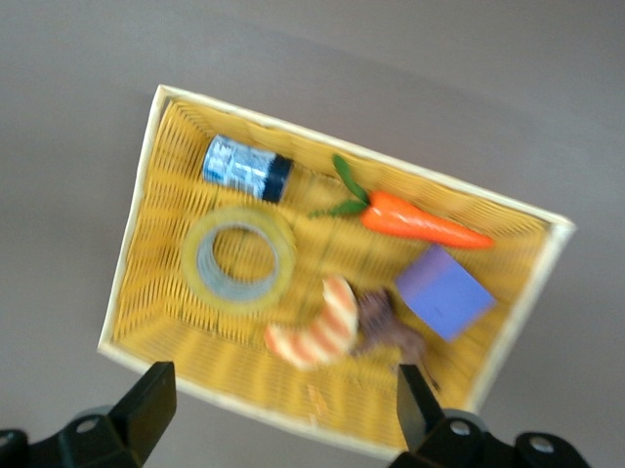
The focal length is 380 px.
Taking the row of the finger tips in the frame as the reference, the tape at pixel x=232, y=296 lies above it.
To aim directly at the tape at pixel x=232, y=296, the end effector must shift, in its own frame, down.
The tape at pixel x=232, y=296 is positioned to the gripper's left.
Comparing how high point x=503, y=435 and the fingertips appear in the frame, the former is lower.
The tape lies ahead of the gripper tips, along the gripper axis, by 22.7 centimetres.
